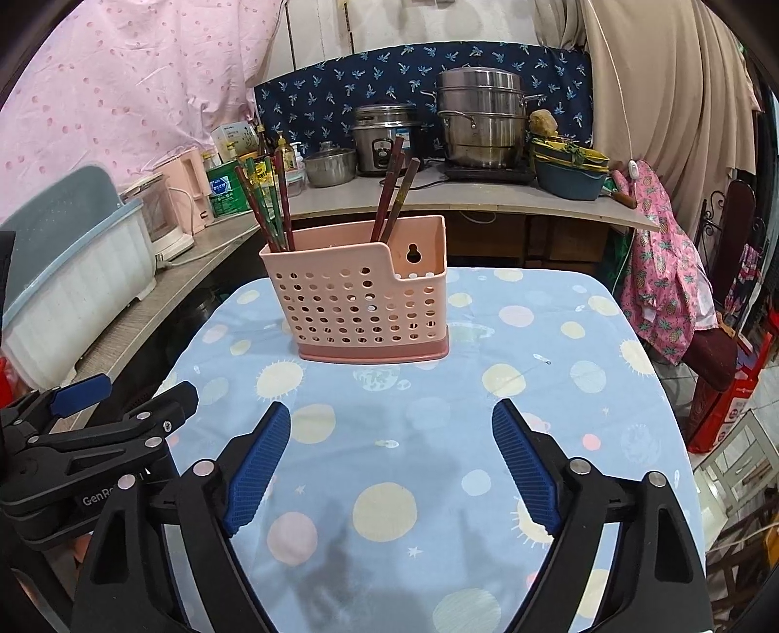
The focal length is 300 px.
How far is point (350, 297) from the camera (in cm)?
29.8
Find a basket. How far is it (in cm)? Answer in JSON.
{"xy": [358, 300], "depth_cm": 29.5}
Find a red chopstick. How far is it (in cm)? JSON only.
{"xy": [396, 163], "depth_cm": 26.2}
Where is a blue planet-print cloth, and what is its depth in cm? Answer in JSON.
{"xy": [393, 519], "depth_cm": 20.7}
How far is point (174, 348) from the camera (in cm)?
65.8
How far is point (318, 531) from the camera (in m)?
0.20
